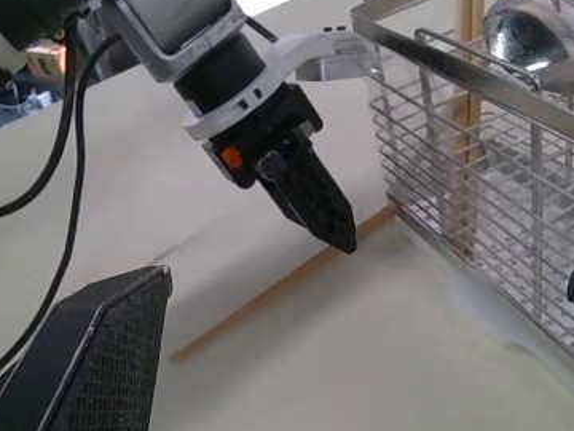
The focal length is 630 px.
Where in the image can you see a metal spoon? Write "n/a" for anything that's not in the picture. (x=534, y=32)
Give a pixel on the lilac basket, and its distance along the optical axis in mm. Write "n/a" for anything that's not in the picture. n/a
